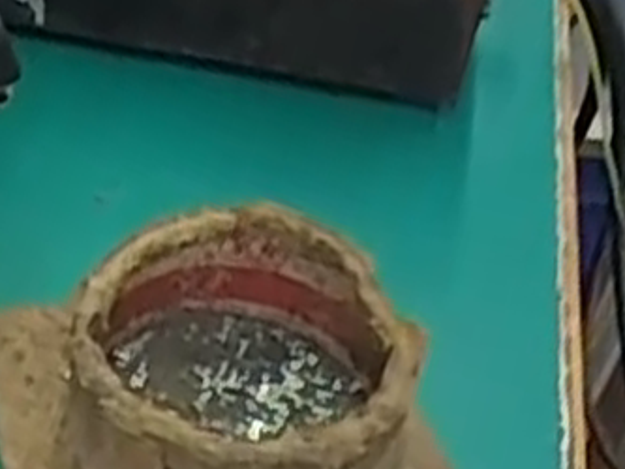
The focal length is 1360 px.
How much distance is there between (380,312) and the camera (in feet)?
1.137

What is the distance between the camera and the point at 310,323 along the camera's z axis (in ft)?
1.228

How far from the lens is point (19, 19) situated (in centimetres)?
46.5

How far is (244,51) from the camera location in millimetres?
464

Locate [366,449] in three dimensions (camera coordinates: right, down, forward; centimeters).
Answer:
(1.2, 4.8, 30.6)

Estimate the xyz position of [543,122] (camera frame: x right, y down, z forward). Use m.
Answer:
(0.080, -0.039, 0.495)

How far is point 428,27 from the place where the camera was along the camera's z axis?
450mm

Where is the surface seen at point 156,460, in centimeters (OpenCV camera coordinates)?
(-3.5, 5.0, 30.1)

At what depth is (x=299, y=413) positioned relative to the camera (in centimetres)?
35.9

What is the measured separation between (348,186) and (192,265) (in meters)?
0.127

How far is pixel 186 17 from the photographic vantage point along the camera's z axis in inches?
18.02

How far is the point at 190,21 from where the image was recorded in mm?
459

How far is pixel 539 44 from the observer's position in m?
0.522
